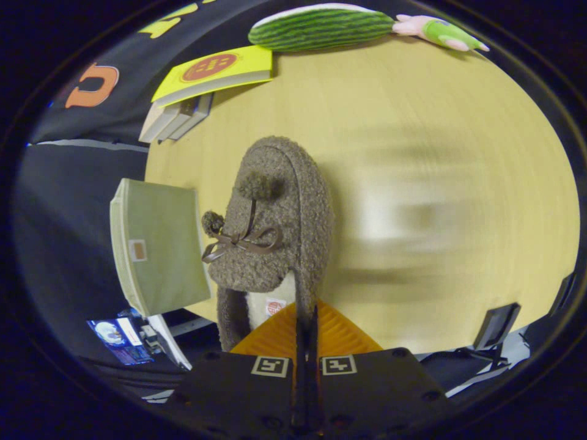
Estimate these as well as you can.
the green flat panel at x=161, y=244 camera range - 305 millimetres
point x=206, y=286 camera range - 371 millimetres
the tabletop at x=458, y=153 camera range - 162 millimetres
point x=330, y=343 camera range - 82 millimetres
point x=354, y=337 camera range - 86 millimetres
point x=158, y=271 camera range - 285 millimetres
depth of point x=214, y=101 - 410 millimetres
